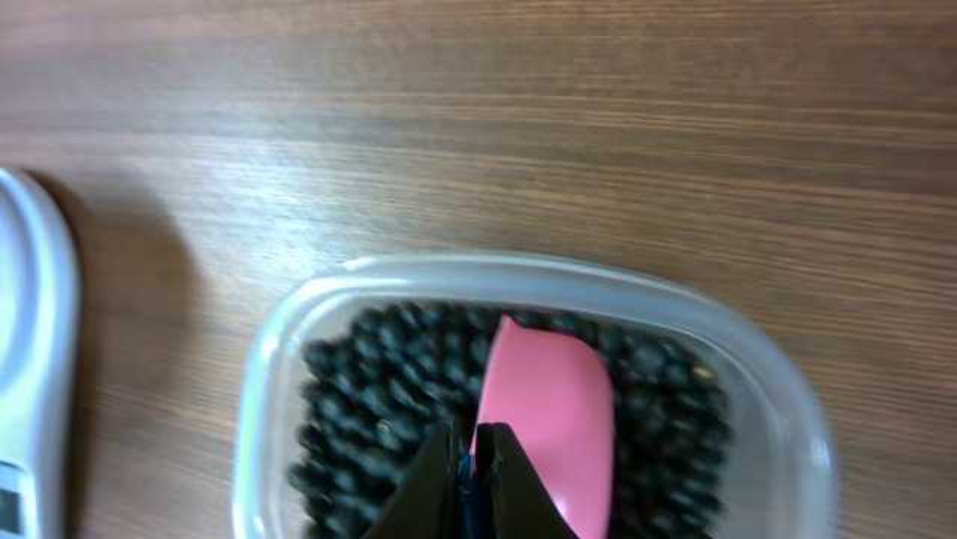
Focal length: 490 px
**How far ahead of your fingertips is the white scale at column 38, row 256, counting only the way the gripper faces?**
156 mm

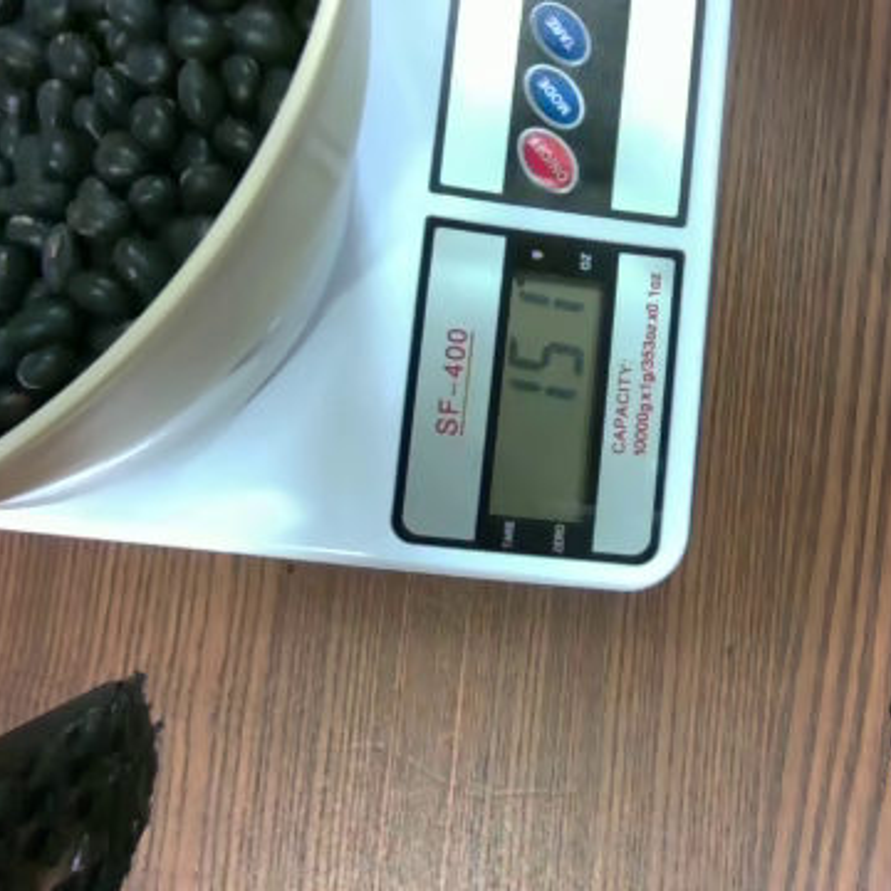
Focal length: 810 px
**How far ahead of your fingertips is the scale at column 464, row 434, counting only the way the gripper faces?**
80 mm

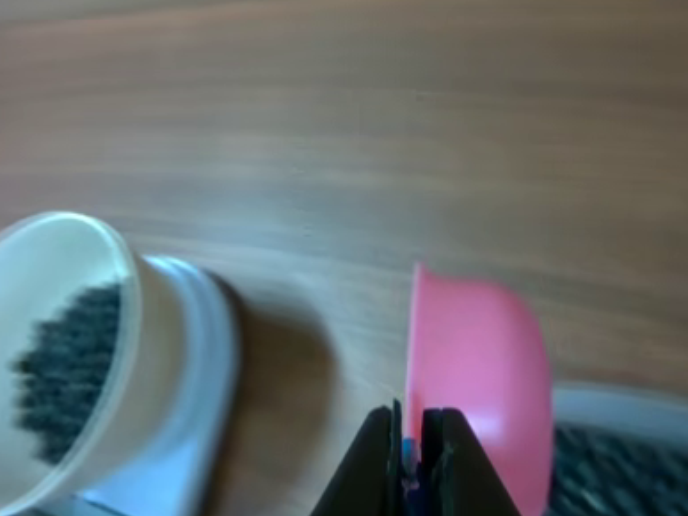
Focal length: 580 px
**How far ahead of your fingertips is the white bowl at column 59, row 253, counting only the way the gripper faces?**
257 mm

